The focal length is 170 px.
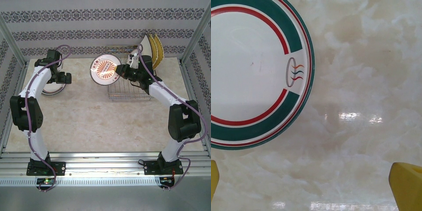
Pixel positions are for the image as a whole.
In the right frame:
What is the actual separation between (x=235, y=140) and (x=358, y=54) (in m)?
0.188

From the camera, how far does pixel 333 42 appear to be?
0.747ft

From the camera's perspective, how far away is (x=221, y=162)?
0.229 meters

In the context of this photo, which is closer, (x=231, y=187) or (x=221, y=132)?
(x=221, y=132)

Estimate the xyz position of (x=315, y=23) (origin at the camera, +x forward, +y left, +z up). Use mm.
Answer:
(225, 2, 106)

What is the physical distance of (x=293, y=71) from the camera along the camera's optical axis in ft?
0.685

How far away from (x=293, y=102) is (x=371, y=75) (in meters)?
0.108

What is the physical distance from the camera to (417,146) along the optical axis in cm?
24.0

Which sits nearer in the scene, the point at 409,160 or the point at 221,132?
the point at 221,132

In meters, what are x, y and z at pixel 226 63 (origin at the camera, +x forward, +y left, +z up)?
(0.209, 0.113, 0.053)

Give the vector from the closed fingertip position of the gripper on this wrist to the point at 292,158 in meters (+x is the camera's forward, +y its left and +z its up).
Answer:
(0.140, 0.026, -0.037)

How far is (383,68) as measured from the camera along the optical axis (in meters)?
0.233

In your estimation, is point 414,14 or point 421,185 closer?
point 421,185

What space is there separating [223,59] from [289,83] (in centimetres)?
8.9

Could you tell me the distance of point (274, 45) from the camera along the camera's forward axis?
0.208 metres

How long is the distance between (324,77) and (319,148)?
0.095 metres

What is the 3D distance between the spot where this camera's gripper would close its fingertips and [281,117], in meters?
0.121

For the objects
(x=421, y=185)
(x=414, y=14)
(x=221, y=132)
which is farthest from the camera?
(x=414, y=14)

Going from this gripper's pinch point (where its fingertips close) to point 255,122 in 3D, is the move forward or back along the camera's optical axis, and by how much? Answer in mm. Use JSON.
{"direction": "forward", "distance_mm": 114}

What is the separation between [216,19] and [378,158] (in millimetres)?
272

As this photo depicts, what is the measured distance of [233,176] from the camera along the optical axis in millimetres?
231

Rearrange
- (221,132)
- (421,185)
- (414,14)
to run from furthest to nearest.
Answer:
(414,14) → (221,132) → (421,185)

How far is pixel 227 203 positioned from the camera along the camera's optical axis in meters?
0.232

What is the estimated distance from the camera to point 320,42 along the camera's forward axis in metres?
0.227

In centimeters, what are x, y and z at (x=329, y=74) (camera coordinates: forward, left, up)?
(23.0, -1.6, 4.1)

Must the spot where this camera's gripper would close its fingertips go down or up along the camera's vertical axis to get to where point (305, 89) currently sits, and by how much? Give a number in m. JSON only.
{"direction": "up", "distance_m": 0.054}

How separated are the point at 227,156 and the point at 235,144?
4.5 centimetres
